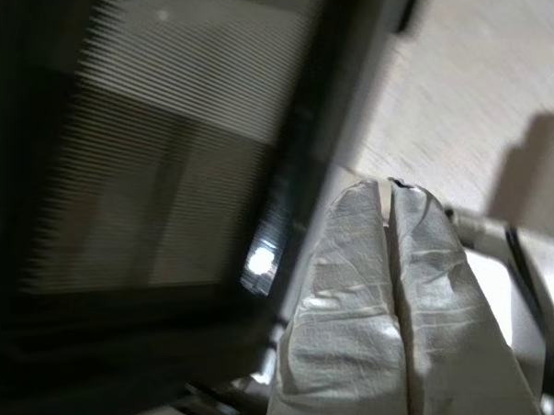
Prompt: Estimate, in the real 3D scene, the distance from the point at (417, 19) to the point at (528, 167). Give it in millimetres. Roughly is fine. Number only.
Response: 123

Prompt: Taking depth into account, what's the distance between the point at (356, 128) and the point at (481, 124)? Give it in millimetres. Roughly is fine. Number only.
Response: 85

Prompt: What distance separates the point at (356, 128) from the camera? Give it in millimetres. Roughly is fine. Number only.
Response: 409

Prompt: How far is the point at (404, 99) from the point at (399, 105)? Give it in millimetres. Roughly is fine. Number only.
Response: 5

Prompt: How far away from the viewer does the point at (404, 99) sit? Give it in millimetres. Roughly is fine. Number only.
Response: 396

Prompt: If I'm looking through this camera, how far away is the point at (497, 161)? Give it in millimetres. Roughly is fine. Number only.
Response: 366

